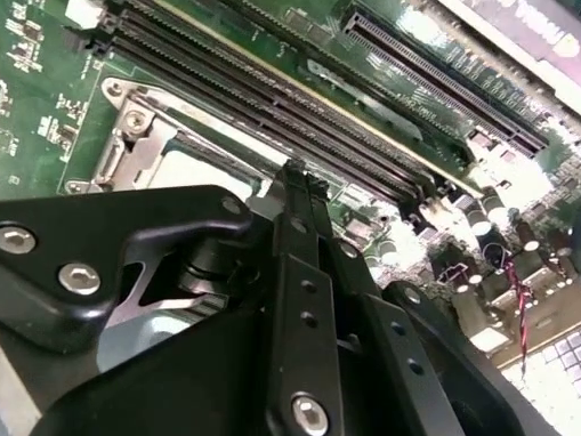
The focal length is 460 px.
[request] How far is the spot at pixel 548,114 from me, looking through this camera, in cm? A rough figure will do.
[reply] About 17 centimetres.
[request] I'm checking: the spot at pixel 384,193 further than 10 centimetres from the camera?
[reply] Yes.
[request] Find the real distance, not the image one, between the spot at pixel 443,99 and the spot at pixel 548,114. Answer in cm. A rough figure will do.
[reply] roughly 4 centimetres
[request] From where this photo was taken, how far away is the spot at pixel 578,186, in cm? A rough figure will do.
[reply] It's roughly 20 centimetres from the lens.
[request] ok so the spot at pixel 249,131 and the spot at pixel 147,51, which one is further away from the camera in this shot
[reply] Farther: the spot at pixel 249,131
